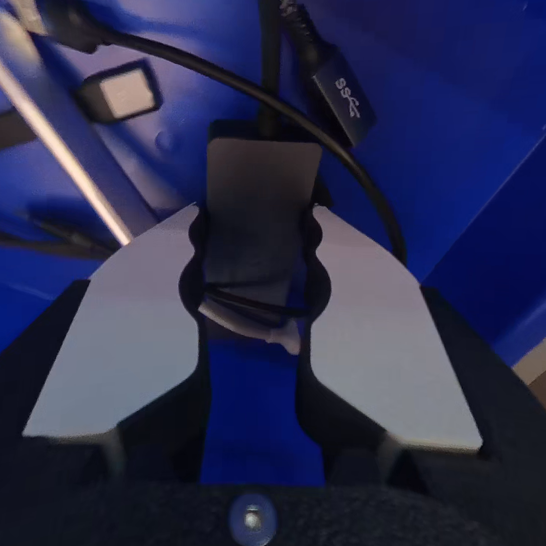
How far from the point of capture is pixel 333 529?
0.05 m

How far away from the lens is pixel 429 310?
8.9 cm

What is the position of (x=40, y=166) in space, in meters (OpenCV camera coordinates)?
(-0.088, -0.041, 0.146)

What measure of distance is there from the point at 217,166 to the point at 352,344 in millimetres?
64

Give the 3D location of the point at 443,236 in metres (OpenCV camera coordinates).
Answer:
(0.075, -0.018, 0.181)

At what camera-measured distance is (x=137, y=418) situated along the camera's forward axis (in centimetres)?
6.6

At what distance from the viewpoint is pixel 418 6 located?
125 millimetres

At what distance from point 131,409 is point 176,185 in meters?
0.11

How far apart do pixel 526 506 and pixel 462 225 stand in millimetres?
140

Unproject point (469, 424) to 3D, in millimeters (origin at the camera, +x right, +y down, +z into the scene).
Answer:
(31, 24, 69)

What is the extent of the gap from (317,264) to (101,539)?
0.230 ft

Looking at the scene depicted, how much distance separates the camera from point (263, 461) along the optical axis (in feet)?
0.59

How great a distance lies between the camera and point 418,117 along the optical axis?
148 millimetres

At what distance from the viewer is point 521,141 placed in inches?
6.22

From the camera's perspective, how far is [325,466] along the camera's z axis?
137mm

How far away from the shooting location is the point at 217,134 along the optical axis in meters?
0.11
